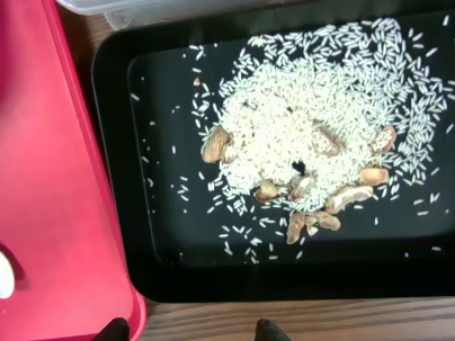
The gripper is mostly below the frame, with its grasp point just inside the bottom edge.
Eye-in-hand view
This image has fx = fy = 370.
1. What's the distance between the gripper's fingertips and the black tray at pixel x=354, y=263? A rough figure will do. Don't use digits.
Two hundred seventeen millimetres
